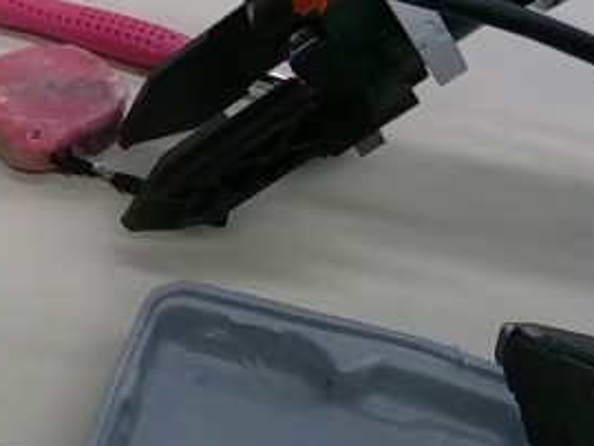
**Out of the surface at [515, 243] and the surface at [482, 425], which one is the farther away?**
the surface at [515, 243]

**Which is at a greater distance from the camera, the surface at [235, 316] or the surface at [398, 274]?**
the surface at [398, 274]

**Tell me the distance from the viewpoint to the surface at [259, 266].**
297 mm

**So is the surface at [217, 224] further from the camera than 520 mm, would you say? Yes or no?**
no

